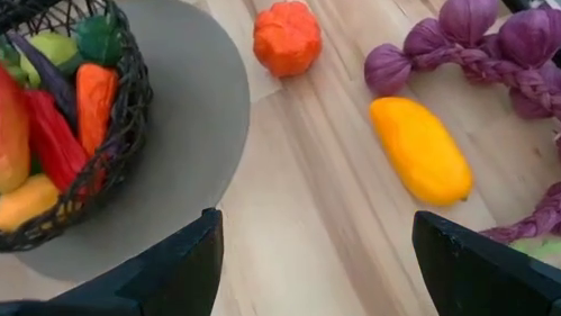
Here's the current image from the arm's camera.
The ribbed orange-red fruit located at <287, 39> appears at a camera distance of 15 inches.
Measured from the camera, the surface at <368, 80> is 14 inches away.
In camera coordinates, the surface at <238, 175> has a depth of 16 inches.
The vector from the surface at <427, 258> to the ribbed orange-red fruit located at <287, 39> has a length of 12 inches.
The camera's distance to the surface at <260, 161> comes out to 16 inches.
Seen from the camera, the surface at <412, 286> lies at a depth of 13 inches.
